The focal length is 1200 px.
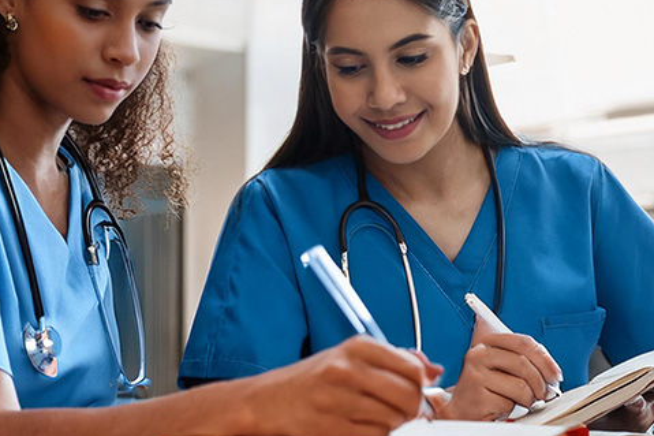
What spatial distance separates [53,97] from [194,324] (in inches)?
13.5

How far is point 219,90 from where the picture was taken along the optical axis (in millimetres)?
6401

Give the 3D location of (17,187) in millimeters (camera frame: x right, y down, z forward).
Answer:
(-295, -29, 1151)

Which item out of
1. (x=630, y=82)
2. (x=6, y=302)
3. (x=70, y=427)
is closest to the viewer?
(x=70, y=427)

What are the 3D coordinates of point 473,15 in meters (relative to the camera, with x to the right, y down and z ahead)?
(0.20, -0.28, 1.65)

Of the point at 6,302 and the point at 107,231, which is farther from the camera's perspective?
the point at 107,231

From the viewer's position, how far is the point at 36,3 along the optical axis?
1.19 metres

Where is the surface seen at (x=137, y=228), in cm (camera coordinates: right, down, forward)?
(-105, 6, 666)

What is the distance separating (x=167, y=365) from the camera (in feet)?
21.2

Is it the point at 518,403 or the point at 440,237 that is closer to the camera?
the point at 518,403

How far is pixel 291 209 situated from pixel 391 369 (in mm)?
787

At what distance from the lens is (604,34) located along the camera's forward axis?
688 centimetres

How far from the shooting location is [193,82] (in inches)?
258

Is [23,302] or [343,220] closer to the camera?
[23,302]

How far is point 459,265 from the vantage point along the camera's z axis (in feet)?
4.82

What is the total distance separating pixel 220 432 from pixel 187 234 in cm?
573

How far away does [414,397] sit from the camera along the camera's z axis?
2.33ft

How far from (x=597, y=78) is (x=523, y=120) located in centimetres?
54

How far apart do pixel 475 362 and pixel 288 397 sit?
1.27 feet

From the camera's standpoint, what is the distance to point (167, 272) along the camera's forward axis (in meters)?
6.53

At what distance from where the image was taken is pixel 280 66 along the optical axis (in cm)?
639

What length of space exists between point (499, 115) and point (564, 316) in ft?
1.09

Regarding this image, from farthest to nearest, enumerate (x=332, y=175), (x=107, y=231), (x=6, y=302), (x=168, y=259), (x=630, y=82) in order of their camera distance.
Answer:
(x=630, y=82)
(x=168, y=259)
(x=332, y=175)
(x=107, y=231)
(x=6, y=302)
